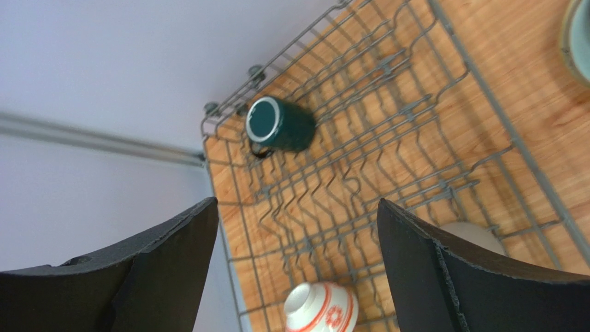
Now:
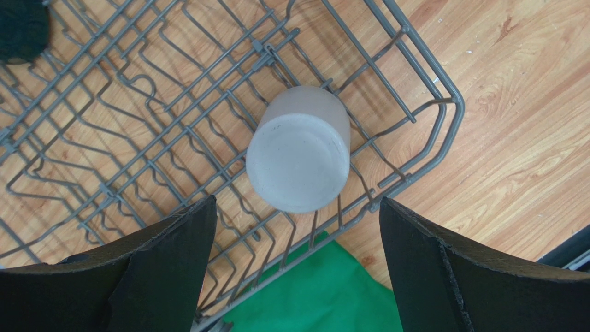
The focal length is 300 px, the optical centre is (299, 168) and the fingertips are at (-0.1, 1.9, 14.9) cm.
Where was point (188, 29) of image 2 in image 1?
[394, 158]
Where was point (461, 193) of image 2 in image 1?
out of view
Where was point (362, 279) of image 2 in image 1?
out of view
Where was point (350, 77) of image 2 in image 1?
[519, 230]
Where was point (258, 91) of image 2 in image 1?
[433, 215]
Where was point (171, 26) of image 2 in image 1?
[383, 153]
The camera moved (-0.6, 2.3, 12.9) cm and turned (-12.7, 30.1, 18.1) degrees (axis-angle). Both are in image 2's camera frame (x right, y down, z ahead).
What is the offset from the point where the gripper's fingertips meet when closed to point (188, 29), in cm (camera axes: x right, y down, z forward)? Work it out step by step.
Match in image 1: (394, 158)
Lens distortion: small
Without the rotation = (394, 158) rotated by (12.7, -30.1, -18.1) degrees = (216, 86)
Parallax in y = 86 - 29 = 57 px
Pixels from centre = 86 - 168 = -82 px
Depth = (focal length × move down - pixels from centre × move ahead) / parallax = (300 × 2.3 - (-82) × 12.9) / 57 = (690 - (-1057.8)) / 57 = 1747.8 / 57 = 30.7 cm
Right of the camera ≈ -11.5 cm
Down from the camera ≈ -14.4 cm
From the fingertips = (right, down, depth) - fingertips = (-11.5, -14.4, 30.7) - (-0.1, 1.9, 14.9) = (-11.4, -16.3, 15.8) cm
If I closed now, would that point be between the fingertips? no
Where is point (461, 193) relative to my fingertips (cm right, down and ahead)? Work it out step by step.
Match in image 1: out of view, so can't triangulate
Depth by eye ≈ 30.5 cm
Right of the camera = (x - centre x) × depth / focal length = (461 - 299) × 30.5 / 300 = 16.5 cm
Down from the camera = (y - centre y) × depth / focal length = (193 - 168) × 30.5 / 300 = 2.5 cm
From the fingertips = (right, down, depth) - fingertips = (16.5, 2.5, 30.5) - (-0.1, 1.9, 14.9) = (16.6, 0.6, 15.6) cm
If I closed now, would that point be between the fingertips? no
